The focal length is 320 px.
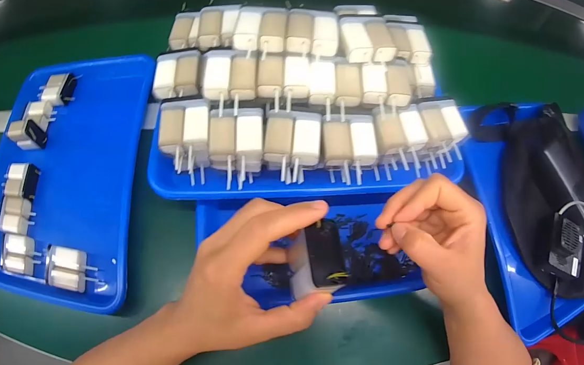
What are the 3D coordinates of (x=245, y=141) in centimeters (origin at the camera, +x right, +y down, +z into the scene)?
(-3.9, -3.4, 26.9)

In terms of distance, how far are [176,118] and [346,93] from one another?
0.152 metres

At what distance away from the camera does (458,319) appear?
23.9cm

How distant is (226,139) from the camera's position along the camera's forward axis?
269 millimetres

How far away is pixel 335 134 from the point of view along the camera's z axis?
27.8 cm

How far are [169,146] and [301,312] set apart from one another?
0.583ft

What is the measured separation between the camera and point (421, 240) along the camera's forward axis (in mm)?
208

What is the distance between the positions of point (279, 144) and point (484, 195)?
0.260 meters

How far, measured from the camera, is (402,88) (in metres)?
0.268

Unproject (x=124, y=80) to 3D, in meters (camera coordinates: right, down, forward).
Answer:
(-0.232, -0.130, 0.382)

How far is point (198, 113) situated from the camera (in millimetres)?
276

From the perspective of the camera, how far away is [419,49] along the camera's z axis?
0.292 m

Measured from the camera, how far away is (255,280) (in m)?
0.322

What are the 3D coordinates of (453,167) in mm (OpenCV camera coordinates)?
(173, -12, 319)

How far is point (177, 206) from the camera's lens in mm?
342
